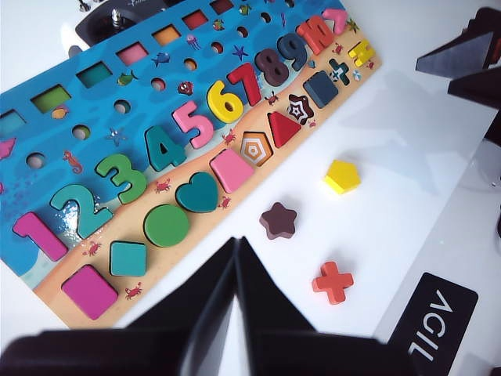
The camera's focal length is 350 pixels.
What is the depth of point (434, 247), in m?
0.392
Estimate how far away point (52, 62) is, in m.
0.340
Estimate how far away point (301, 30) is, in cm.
40.3
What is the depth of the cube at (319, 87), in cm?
38.4
